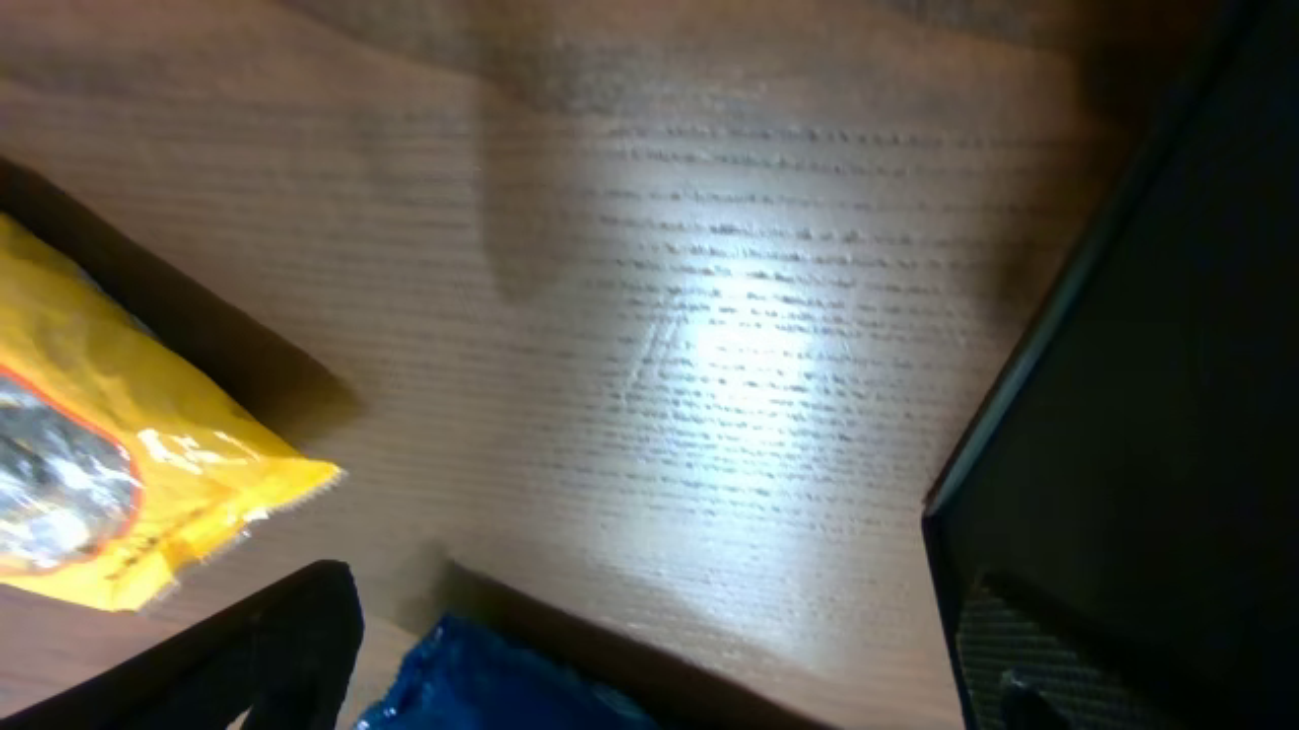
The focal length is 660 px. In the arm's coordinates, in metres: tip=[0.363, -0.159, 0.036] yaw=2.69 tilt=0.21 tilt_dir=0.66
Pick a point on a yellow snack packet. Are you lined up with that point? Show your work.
Yellow snack packet: pixel (147, 469)
Where the gripper would land: (672, 397)
Error right in the image ≈ -0.103 m
Error up in the image ≈ -0.011 m
Image right, in the arm's axes = (cos(yaw), sin(yaw)) = (cos(2.69), sin(2.69)) = (-0.900, 0.436)
Image up, in the arm's axes = (-sin(yaw), cos(yaw)) = (-0.436, -0.900)
Move = error right * image right + error up * image up = -0.103 * (-0.900, 0.436) + (-0.011) * (-0.436, -0.900) = (0.097, -0.035) m
New position = tip + move = (0.363, -0.159) + (0.097, -0.035) = (0.460, -0.194) m
Distance to move = sqrt(0.097^2 + (-0.035)^2) = 0.103 m
Lined up (within 0.02 m)? 0.103 >= 0.02, so no
